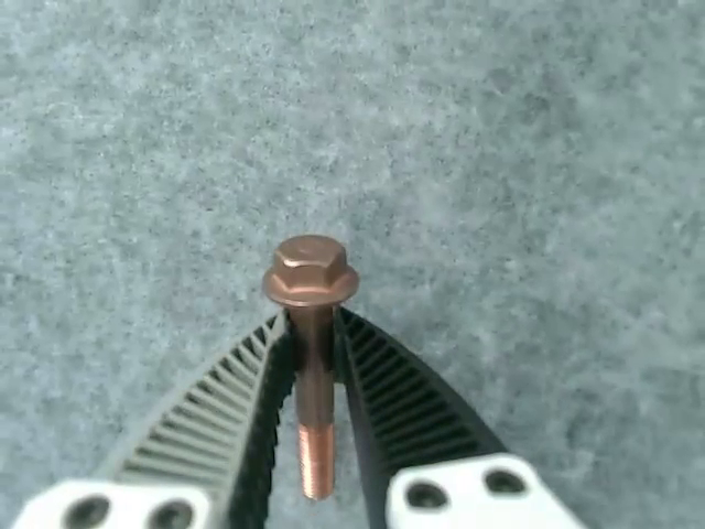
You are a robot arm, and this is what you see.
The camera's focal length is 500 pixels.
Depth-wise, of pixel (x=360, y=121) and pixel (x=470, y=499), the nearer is pixel (x=470, y=499).
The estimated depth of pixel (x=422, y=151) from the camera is 17.0 centimeters.
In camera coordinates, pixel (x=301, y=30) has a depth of 17.2 centimeters.
